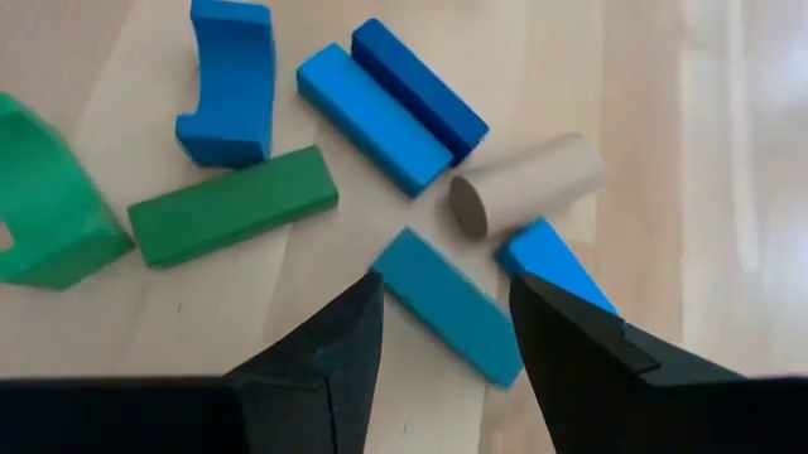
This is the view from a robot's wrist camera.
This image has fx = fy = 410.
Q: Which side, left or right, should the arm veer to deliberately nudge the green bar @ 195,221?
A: Left
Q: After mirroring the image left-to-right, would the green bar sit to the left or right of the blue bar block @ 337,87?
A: Right
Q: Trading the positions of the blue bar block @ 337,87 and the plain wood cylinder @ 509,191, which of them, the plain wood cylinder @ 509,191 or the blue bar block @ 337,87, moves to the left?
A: The plain wood cylinder
